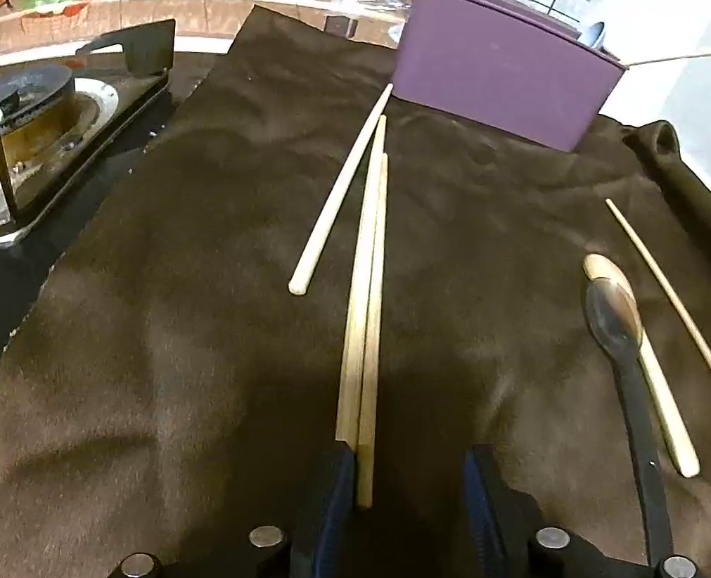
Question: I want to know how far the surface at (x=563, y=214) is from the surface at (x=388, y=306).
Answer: about 0.167 m

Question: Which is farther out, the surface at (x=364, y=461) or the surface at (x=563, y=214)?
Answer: the surface at (x=563, y=214)

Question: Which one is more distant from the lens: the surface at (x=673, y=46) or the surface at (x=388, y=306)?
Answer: the surface at (x=673, y=46)

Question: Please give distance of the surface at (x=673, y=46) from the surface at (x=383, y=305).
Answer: about 0.514 m

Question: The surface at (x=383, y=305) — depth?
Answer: about 0.171 m

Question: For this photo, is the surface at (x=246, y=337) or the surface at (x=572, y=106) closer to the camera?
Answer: the surface at (x=246, y=337)

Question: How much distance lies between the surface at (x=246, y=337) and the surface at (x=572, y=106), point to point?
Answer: about 0.327 m

